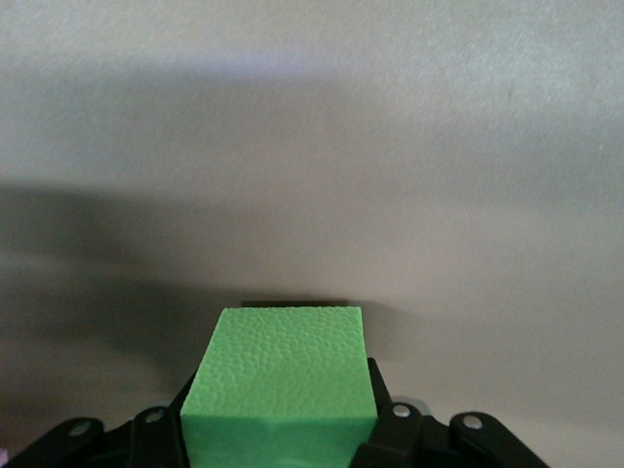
the point at x=273, y=429 depth value = 4.4 in
the green block at x=278, y=371 camera range = 5.0 in
sensor-to-point at x=302, y=303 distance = 6.8 in
the point at x=247, y=394–the green block at x=278, y=371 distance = 0.5 in
depth reading for the point at x=247, y=394 = 4.7 in
depth at the point at x=598, y=16 = 4.9 in
the point at x=379, y=450 distance to camera = 3.5 in
the point at x=151, y=413/the point at x=259, y=241 farther from lens = the point at x=259, y=241
